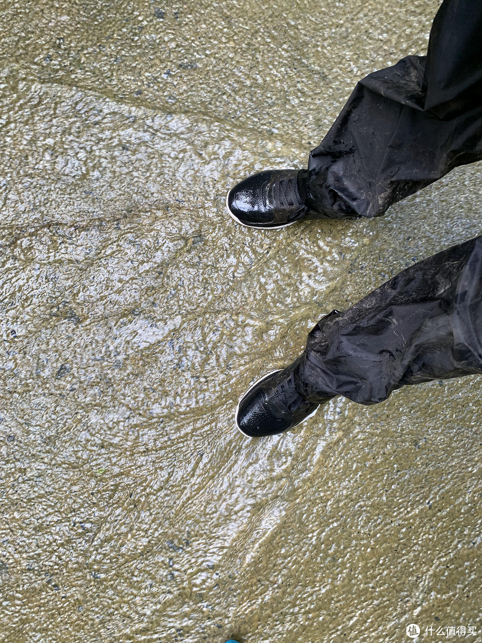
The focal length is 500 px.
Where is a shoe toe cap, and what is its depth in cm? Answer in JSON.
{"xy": [258, 416], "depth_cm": 90.0}
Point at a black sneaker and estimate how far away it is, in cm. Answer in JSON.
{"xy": [272, 405], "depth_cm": 88.4}
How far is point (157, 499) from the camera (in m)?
0.918
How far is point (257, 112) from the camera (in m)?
0.966
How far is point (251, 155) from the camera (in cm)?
95.9
